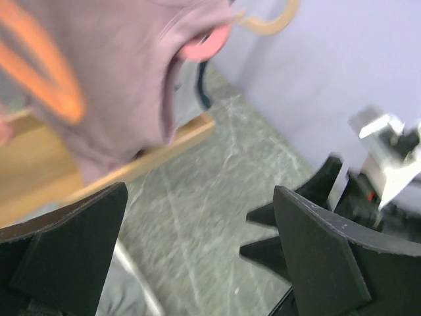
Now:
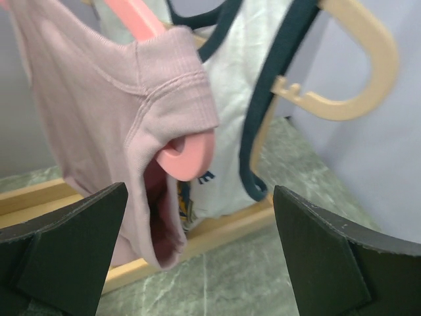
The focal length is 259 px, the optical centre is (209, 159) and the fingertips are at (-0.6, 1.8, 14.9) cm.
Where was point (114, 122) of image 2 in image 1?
[139, 30]
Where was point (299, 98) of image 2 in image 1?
[241, 23]
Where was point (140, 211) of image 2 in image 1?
[152, 100]
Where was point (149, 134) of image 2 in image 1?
[179, 33]
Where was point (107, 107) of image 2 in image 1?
[133, 19]
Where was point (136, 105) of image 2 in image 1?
[173, 13]
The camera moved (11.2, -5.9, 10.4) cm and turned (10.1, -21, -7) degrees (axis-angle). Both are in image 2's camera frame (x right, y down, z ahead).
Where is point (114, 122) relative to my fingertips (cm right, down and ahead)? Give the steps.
In image 1: (139, 30)
Lens distortion: small
With the camera's turn undone = (139, 30) rotated by (-10.1, 21, 7) degrees = (249, 84)
Shift in x = 249 - 114 = 135 px
Pixels from centre = 249 - 209 = 40 px
Depth = (focal length · move right - pixels from centre · move ahead) / shift = (259 · 11.2 - 40 · 10.4) / 135 = (2900.8 - 416) / 135 = 2484.8 / 135 = 18.4 cm
Right of the camera = (x - centre x) · depth / focal length = (114 - 209) · 18.4 / 259 = -6.7 cm
Down from the camera = (y - centre y) · depth / focal length = (122 - 159) · 18.4 / 259 = -2.6 cm
Offset = (right, down, depth) - fingertips = (-6.7, -2.6, 18.4) - (-0.6, 1.8, 14.9) = (-6.1, -4.4, 3.5) cm
Between the fingers? no
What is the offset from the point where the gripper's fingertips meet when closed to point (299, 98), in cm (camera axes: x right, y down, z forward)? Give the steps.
In image 1: (241, 23)
Lens distortion: small
With the camera's turn undone = (241, 23) rotated by (-10.1, 21, 7) degrees = (356, 75)
Shift in x = 356 - 299 = 57 px
Pixels from centre = 356 - 209 = 147 px
Depth = (focal length · move right - pixels from centre · move ahead) / shift = (259 · 11.2 - 147 · 10.4) / 57 = (2900.8 - 1528.8) / 57 = 1372 / 57 = 24.1 cm
Right of the camera = (x - centre x) · depth / focal length = (299 - 209) · 24.1 / 259 = 8.4 cm
Down from the camera = (y - centre y) · depth / focal length = (98 - 159) · 24.1 / 259 = -5.7 cm
Offset = (right, down, depth) - fingertips = (8.4, -5.7, 24.1) - (-0.6, 1.8, 14.9) = (9.0, -7.5, 9.2) cm
Between the fingers? no
